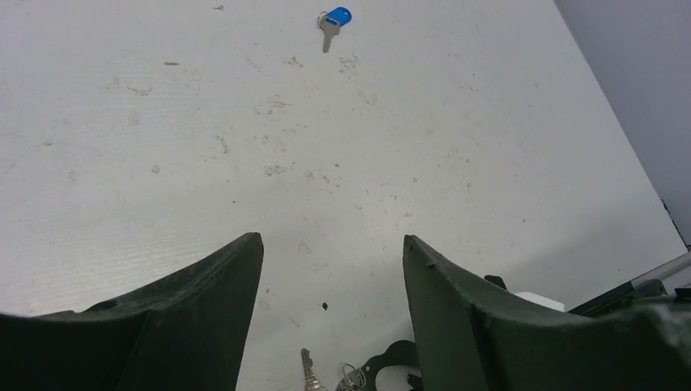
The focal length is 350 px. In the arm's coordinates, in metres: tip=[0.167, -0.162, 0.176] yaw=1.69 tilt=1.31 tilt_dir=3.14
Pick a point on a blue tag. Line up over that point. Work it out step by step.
Blue tag: at (341, 16)
Going straight down, the gripper lands at: (258, 291)
Offset right in the image ≈ 0.068 m
Offset up in the image ≈ 0.337 m
Image right, in the arm's axes = (cos(yaw), sin(yaw)) = (cos(1.69), sin(1.69)) = (-0.119, 0.993)
Image up, in the arm's axes = (-sin(yaw), cos(yaw)) = (-0.993, -0.119)
Move = offset right · image right + offset up · image up = 0.068 · (-0.119, 0.993) + 0.337 · (-0.993, -0.119) = (-0.343, 0.027) m
Goal = tip + move = (0.167, -0.162) + (-0.343, 0.027) = (-0.176, -0.135) m
Distance to move = √((-0.343)² + 0.027²) = 0.344 m
Lined up to begin with (within 0.02 m)? 0.344 ≥ 0.02, so no
